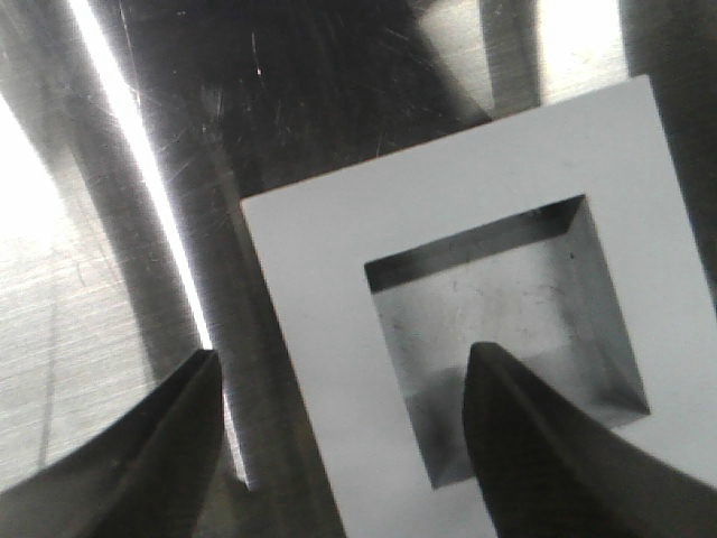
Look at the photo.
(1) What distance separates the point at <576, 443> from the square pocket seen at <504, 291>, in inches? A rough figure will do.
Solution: 2
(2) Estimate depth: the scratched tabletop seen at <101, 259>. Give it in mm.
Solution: 185
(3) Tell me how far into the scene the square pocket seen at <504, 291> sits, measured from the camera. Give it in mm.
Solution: 137
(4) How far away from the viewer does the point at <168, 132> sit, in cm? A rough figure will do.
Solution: 19
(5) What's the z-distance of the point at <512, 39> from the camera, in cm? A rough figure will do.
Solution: 19
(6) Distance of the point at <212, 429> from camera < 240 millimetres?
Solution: Yes
